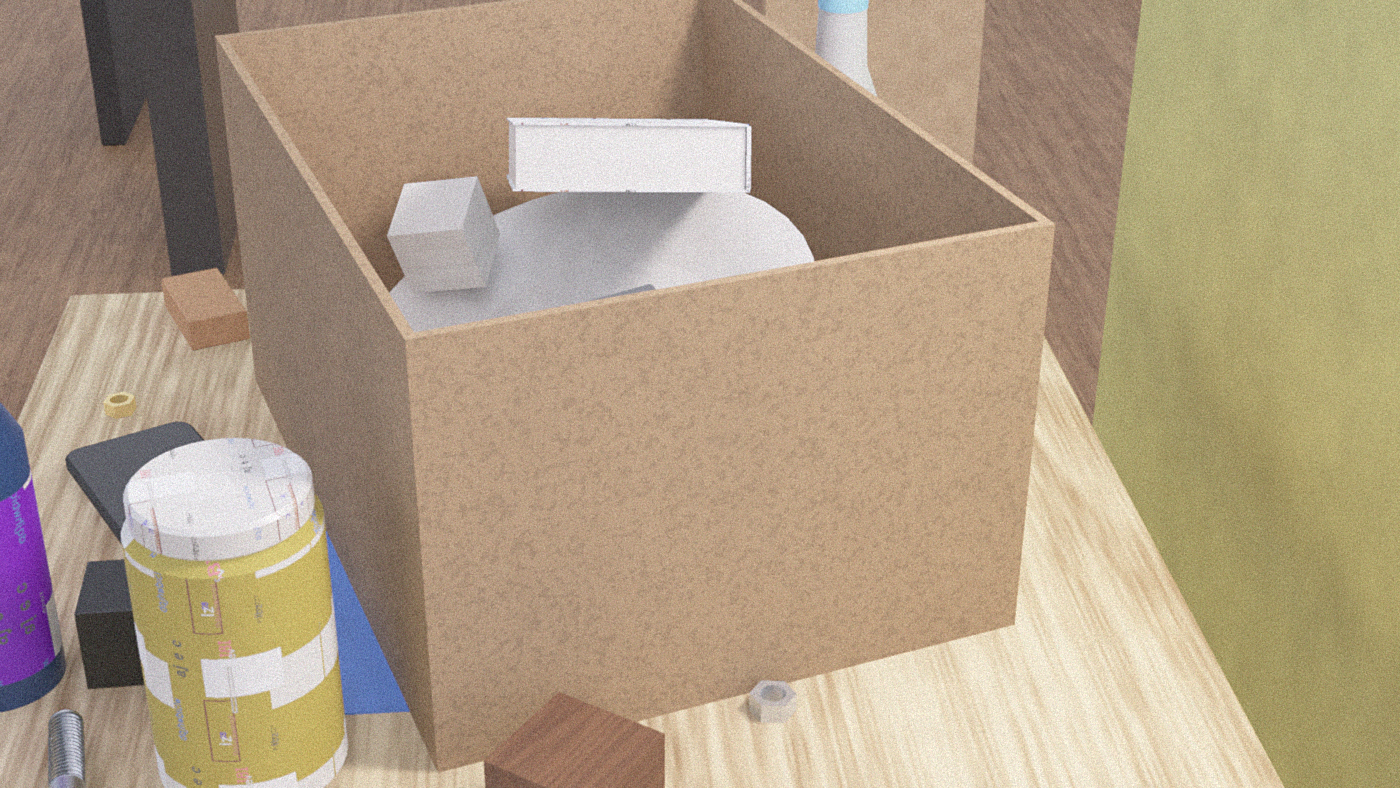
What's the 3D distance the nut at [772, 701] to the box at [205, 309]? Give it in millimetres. 518
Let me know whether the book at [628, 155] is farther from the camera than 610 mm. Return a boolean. True
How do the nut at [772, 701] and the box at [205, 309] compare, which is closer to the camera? nut
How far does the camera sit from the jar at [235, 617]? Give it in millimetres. 806
